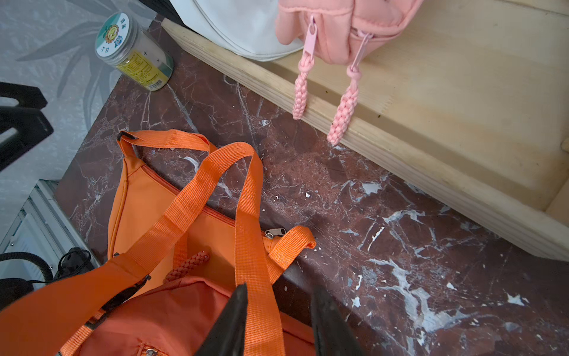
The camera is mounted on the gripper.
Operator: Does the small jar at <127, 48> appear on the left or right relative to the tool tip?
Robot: left
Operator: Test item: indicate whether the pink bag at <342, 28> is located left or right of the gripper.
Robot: right
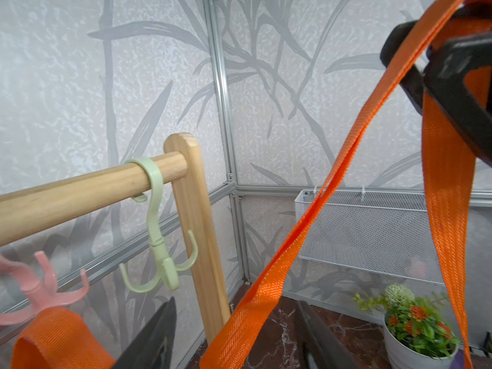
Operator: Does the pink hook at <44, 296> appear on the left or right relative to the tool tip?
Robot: left
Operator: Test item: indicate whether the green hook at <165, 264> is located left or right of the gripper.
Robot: left
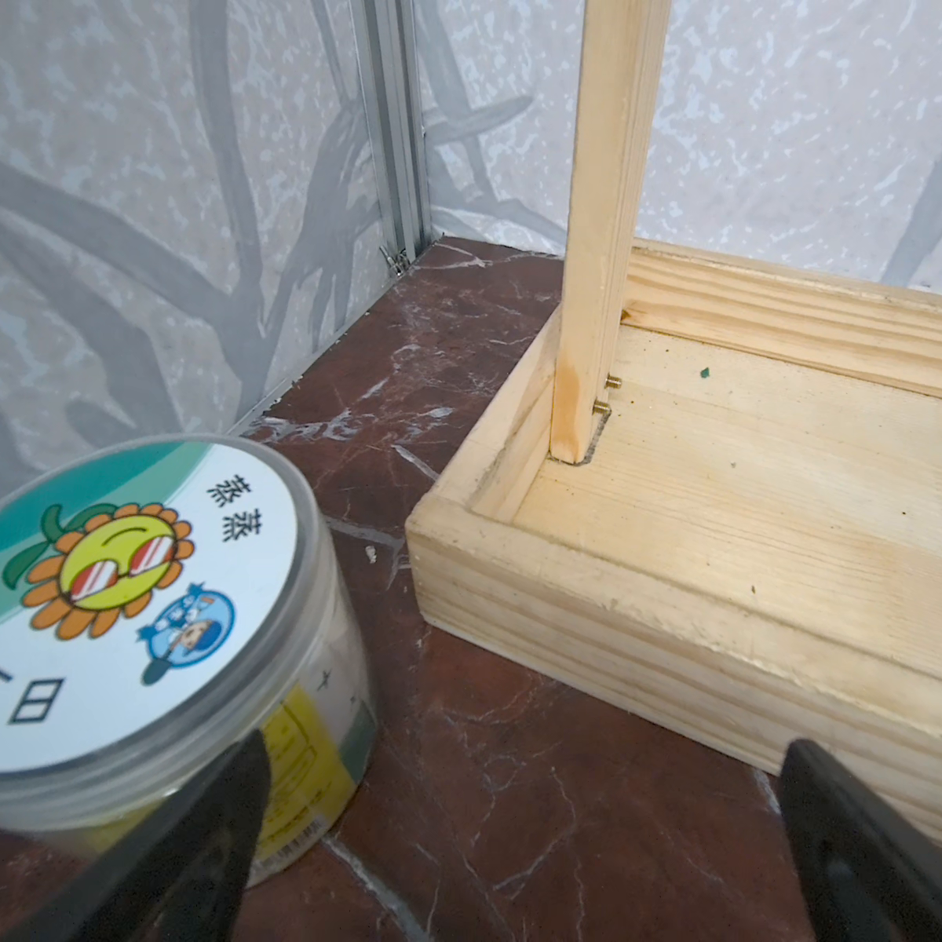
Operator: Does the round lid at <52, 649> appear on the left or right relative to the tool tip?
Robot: left
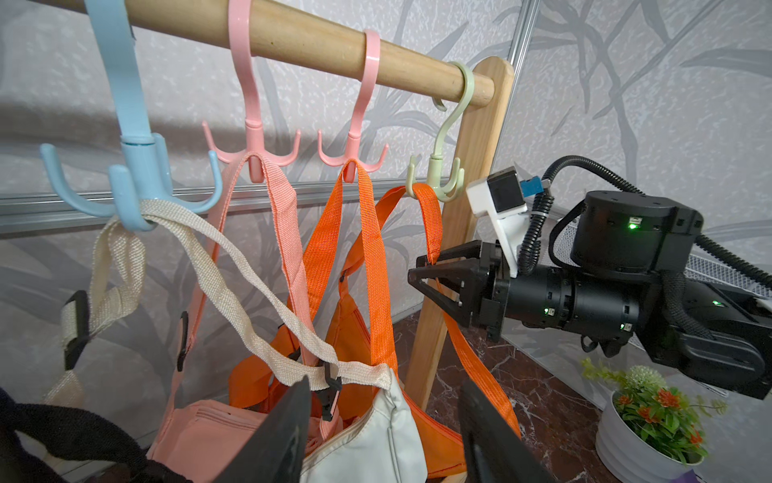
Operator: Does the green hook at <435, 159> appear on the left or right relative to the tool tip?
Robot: right
